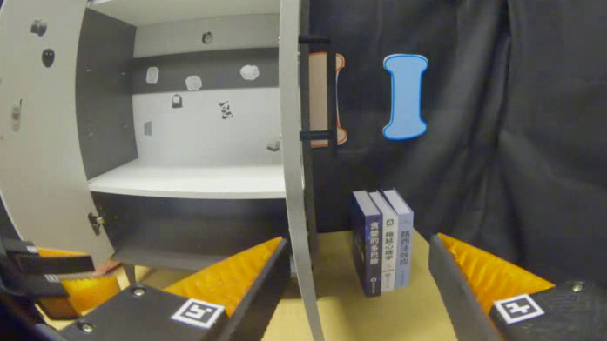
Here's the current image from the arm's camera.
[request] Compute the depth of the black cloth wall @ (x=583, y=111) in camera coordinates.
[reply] ~0.456 m
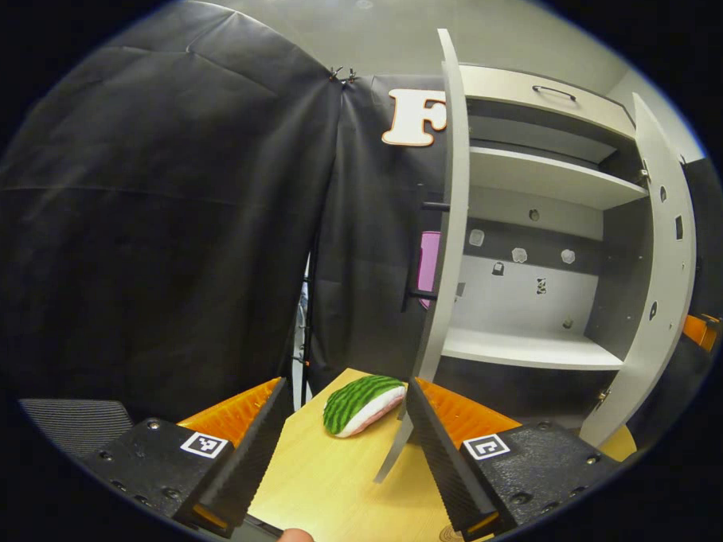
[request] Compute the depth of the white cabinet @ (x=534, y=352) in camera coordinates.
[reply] ~0.417 m
